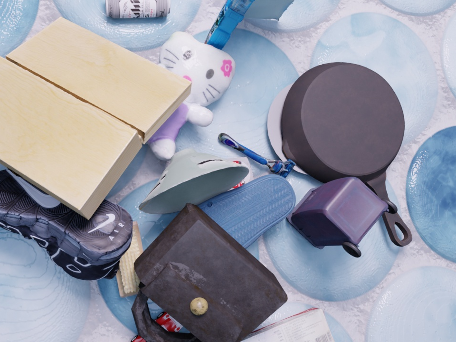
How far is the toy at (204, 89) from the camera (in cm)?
71.4
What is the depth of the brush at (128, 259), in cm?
69.4
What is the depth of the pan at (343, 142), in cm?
76.3
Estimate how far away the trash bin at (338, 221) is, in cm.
69.9
